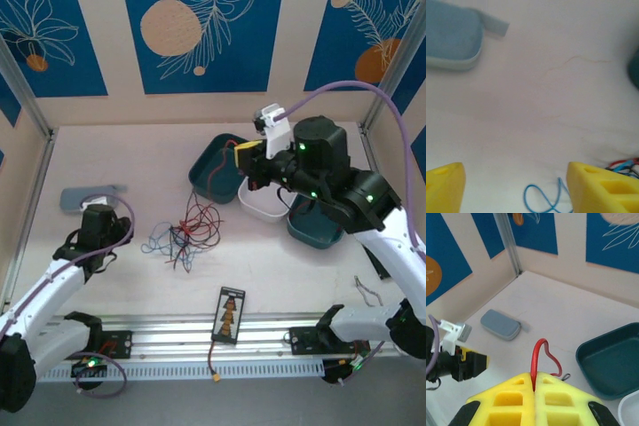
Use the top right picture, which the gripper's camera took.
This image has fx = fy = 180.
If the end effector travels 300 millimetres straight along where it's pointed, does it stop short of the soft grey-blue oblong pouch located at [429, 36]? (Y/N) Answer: N
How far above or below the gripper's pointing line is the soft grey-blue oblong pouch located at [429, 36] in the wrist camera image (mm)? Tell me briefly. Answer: Move 59 millimetres up.
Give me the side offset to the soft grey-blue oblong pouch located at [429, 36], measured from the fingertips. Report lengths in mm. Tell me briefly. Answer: Just about 94 millimetres to the left.
